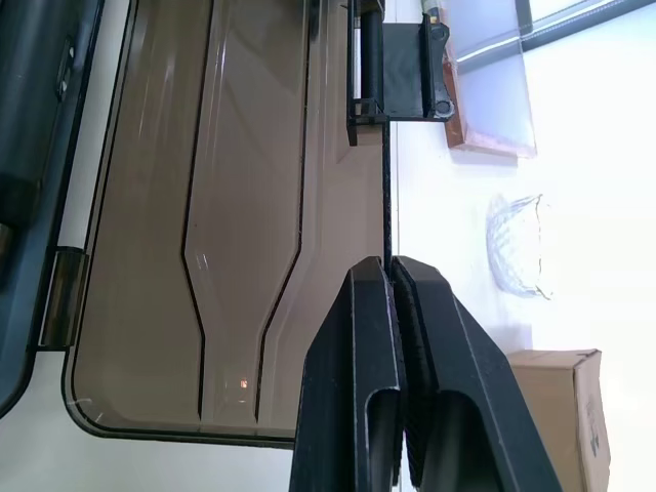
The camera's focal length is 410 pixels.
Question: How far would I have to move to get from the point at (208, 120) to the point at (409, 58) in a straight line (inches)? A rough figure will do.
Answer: It comes to 3 inches.

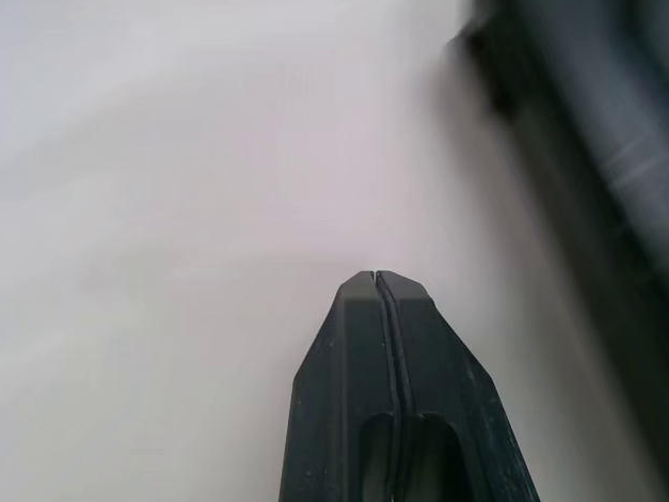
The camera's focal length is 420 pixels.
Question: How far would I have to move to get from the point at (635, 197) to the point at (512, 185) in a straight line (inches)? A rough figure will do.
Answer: It comes to 1 inch.

